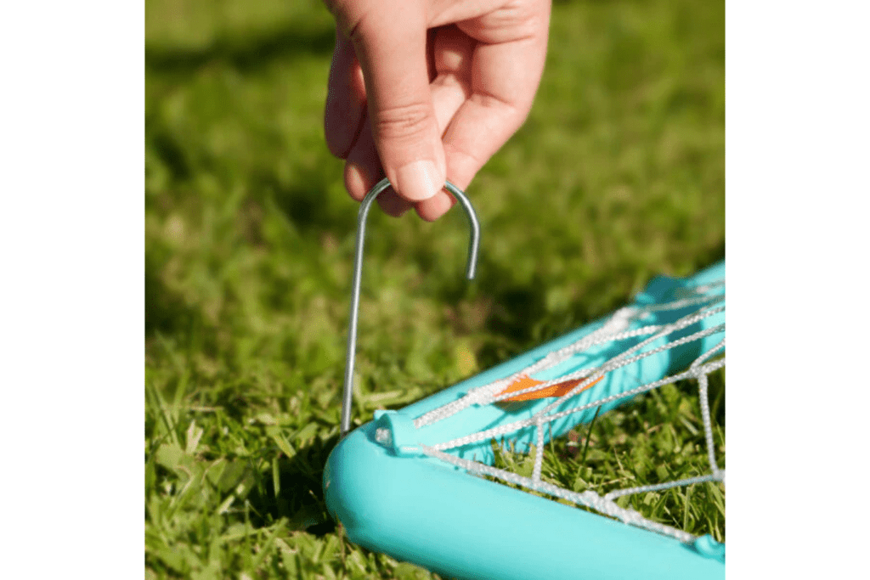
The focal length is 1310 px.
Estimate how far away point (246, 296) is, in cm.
61.8
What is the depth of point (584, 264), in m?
0.65
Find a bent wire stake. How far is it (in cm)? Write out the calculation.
Location: (358, 273)
Opposite edges: (341, 435), (445, 183)
Apparent size = √((445 - 341)² + (435 - 183)²) = 273 px
Real size ≈ 9.0 cm
Depth = focal length × real size / apparent size = 1310 × 9.0 / 273 = 43.2 cm
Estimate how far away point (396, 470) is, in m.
0.40
